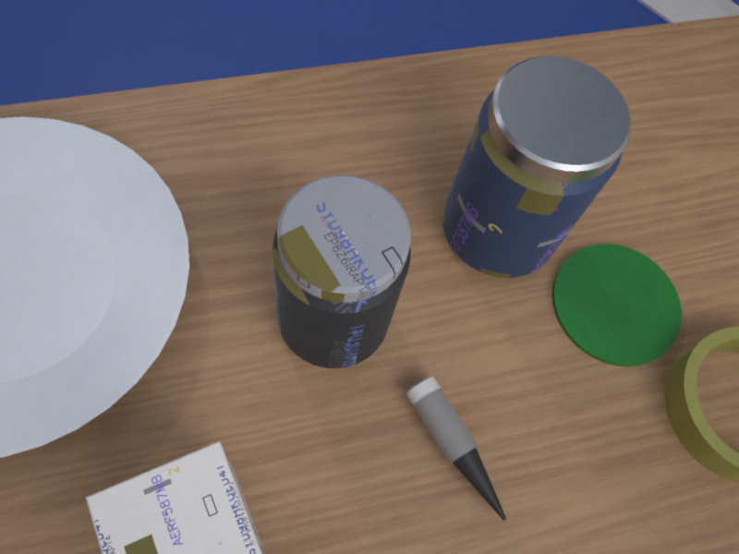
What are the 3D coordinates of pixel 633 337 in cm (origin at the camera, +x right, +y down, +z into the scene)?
(16.8, 3.8, 44.1)

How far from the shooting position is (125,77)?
1352 mm

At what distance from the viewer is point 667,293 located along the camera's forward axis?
1.500 feet

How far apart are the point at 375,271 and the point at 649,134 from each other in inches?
11.93

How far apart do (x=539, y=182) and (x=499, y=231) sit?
52 mm

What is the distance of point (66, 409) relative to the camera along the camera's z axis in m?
0.378

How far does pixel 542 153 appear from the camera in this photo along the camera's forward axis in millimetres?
341

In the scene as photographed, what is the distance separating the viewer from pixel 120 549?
0.303 m

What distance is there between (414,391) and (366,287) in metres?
0.107

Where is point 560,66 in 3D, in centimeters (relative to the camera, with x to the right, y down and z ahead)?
(10.0, -11.1, 36.5)

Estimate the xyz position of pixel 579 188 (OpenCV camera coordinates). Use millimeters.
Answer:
(108, -45, 356)

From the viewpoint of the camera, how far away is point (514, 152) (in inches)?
13.64

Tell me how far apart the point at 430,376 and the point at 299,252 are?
14.3cm

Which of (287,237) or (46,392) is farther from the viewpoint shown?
(46,392)

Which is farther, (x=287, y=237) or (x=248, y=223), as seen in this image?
(x=248, y=223)

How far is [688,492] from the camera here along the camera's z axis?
0.408m

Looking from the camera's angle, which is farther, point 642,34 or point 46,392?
point 642,34

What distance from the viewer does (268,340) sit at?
422 mm

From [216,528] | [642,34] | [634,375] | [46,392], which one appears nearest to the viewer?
[216,528]

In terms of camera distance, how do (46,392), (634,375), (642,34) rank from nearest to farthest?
(46,392) < (634,375) < (642,34)

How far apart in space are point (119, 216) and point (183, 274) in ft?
0.212

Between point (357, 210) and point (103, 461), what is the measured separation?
0.201m

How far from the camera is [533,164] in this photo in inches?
13.53
